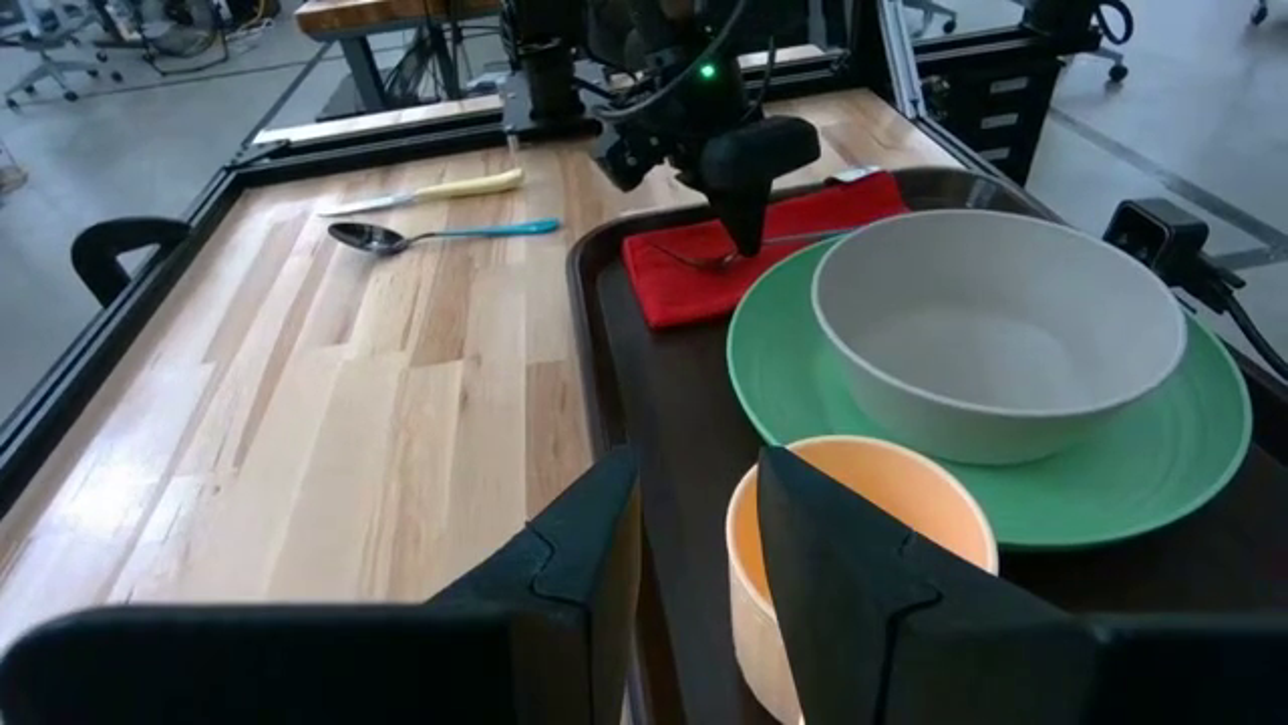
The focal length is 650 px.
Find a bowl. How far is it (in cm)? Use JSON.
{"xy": [1003, 329], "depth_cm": 39.3}
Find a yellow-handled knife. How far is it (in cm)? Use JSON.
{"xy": [508, 180], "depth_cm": 65.7}
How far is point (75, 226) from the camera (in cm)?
276.3
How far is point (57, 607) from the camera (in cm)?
33.9
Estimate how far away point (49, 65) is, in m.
4.03
